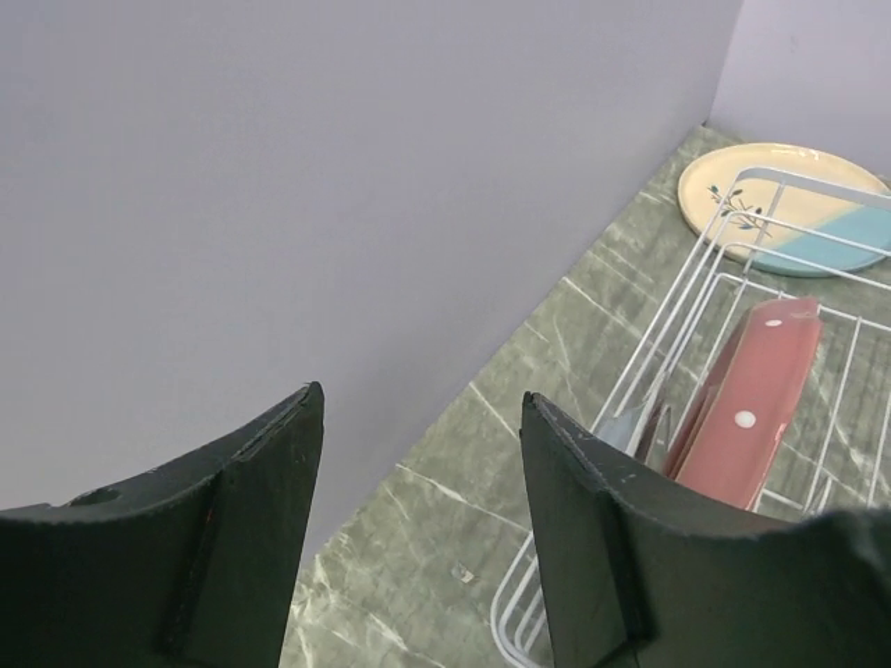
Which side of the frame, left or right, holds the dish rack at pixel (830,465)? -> right
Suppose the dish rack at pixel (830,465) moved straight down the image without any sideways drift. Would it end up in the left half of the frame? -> no
